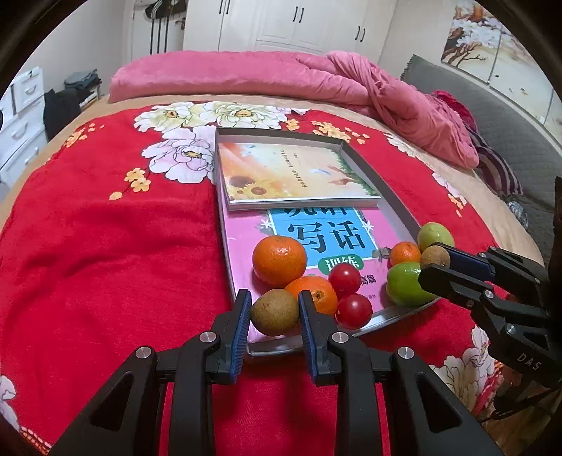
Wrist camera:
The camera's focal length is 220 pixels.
Which is the more distant of the brown kiwi seen at (x=275, y=312) and pixel (x=330, y=279)? Answer in a sentence.
Pixel (x=330, y=279) is further away.
Next: pixel (x=425, y=195) or pixel (x=151, y=134), which is closer to the camera? Answer in a sentence.
That's pixel (x=151, y=134).
Does pixel (x=428, y=280) lie beyond 6 in of the camera? Return a boolean.
False
Checking: how far is the brown kiwi seen at (x=275, y=312) from pixel (x=386, y=282)? Tell me briefly.
Somewhere around 5.7 in.
Find which of pixel (x=386, y=282) and pixel (x=310, y=103) lies farther from the camera. Tell me briefly.
Pixel (x=310, y=103), by depth.
Report the point-to-point distance between pixel (x=310, y=103) and pixel (x=428, y=280). Answer in a sentence.
It's about 26.1 in.
In this picture, how far from the camera is pixel (x=238, y=215)? Tell me briefly.
Roughly 8.4 in from the viewpoint.
